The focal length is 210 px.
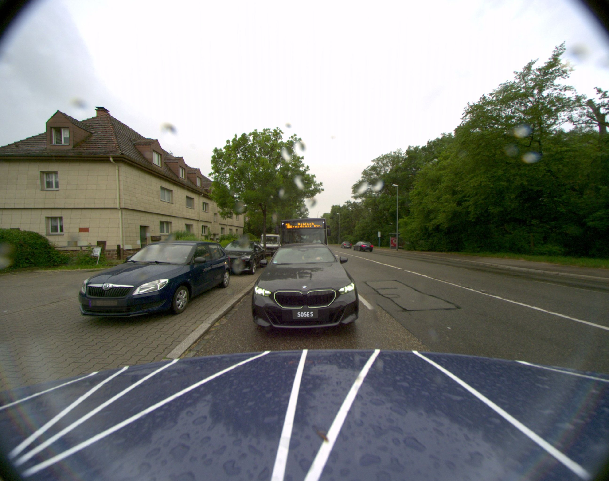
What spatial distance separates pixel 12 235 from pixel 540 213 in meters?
30.5

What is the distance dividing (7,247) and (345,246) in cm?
3937

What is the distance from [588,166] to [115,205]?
29194 mm

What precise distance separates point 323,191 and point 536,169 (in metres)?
12.8

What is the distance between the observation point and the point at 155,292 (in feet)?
12.6

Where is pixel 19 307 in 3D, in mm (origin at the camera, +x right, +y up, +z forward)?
(-6884, -1542, 5138)

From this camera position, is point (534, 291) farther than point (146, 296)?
Yes

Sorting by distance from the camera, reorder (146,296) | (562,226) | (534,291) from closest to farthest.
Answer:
(146,296)
(534,291)
(562,226)

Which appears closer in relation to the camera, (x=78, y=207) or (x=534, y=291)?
(x=534, y=291)

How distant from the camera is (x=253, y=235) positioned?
3393cm

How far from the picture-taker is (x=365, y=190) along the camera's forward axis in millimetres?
50307

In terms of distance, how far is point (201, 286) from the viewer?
5.19 m

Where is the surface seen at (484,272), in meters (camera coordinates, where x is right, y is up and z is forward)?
(9.14, -1.49, 10.93)

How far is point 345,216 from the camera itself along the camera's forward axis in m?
66.4

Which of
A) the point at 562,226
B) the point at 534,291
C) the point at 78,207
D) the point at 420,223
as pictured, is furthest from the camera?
the point at 420,223

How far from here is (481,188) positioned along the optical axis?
47.0ft

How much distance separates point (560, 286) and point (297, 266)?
936 centimetres

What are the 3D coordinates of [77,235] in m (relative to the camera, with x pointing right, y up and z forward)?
(-13.72, 0.43, 12.85)

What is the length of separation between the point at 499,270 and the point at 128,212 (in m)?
21.8

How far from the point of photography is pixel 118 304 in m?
3.46

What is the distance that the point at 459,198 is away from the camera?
847 inches

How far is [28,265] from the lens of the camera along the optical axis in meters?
10.6

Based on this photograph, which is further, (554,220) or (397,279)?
(554,220)
